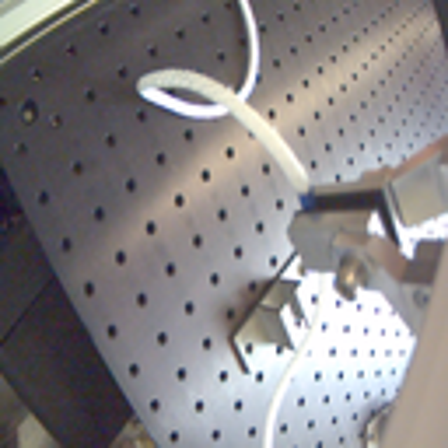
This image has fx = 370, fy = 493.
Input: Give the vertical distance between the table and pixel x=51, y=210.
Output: About 0 millimetres
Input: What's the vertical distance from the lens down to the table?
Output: About 218 millimetres
